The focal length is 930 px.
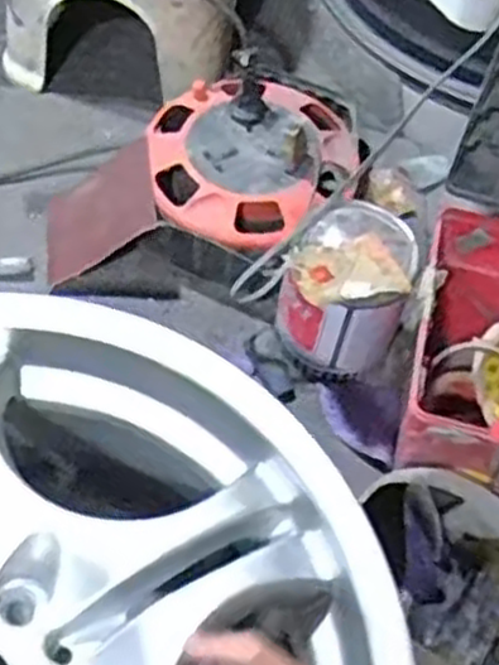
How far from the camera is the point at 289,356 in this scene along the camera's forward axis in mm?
804

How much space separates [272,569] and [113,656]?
0.097m

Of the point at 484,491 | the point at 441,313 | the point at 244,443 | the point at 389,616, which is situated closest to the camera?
the point at 389,616

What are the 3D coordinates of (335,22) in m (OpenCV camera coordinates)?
(0.097, -0.349, 1.016)

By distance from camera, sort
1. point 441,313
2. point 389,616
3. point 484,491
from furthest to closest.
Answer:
point 441,313 → point 484,491 → point 389,616

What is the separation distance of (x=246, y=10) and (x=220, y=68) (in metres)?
0.133

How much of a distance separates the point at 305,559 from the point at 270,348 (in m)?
0.273

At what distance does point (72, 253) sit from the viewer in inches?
32.32

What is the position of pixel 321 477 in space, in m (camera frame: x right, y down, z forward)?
(0.041, 0.083, 0.543)

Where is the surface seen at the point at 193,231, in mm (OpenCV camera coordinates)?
(-47, -86, 787)

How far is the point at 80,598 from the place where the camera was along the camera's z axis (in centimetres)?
51.4

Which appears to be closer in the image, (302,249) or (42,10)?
(302,249)

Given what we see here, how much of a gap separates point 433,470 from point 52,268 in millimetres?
378

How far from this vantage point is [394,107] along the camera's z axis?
0.961 m

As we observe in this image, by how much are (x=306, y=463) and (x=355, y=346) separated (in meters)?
0.235

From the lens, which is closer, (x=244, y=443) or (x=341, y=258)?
(x=244, y=443)

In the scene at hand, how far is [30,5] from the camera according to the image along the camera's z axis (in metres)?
0.874

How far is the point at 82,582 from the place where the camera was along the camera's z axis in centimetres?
52.0

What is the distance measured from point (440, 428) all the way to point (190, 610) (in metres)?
0.212

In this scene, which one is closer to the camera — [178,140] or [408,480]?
[408,480]

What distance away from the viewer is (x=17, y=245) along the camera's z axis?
2.770 ft

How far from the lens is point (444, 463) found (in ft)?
2.245

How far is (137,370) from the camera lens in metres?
0.589
